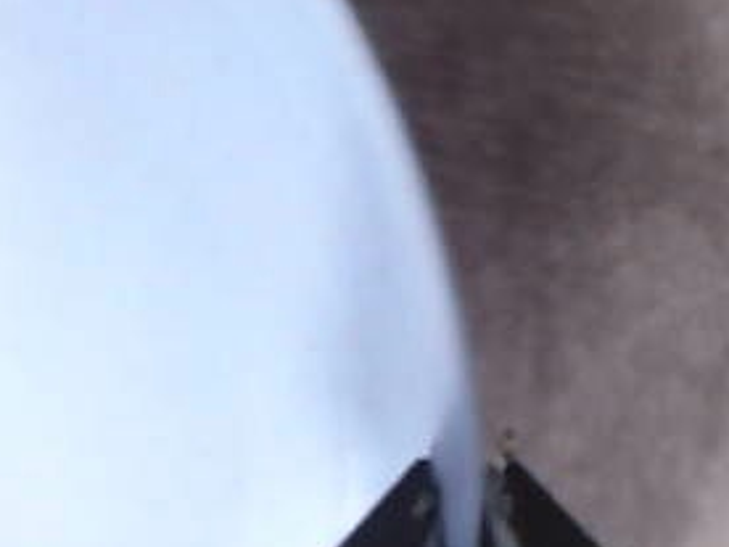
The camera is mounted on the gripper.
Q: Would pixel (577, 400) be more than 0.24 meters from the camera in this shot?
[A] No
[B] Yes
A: [A]
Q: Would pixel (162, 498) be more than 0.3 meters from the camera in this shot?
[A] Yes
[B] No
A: [B]
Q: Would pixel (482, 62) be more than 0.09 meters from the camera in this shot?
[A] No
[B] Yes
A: [B]
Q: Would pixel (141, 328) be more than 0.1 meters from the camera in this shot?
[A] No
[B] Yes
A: [B]
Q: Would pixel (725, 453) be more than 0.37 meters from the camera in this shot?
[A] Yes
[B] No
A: [B]
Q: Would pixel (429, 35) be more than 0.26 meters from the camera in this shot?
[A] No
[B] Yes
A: [A]
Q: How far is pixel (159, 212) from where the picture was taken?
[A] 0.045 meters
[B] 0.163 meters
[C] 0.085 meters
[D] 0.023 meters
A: [B]
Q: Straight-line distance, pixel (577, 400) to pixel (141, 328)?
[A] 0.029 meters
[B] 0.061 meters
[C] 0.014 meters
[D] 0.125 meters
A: [B]
